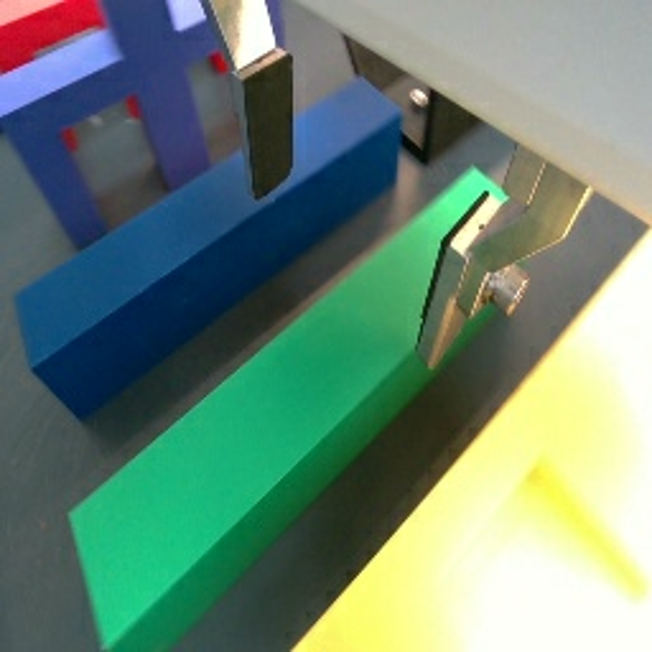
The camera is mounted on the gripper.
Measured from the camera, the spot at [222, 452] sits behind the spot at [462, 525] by 3 centimeters.
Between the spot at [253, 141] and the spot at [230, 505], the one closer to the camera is the spot at [230, 505].
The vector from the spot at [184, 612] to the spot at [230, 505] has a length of 4 centimeters.
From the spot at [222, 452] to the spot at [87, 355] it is 8 centimeters.
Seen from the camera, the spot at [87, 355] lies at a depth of 17 centimeters.
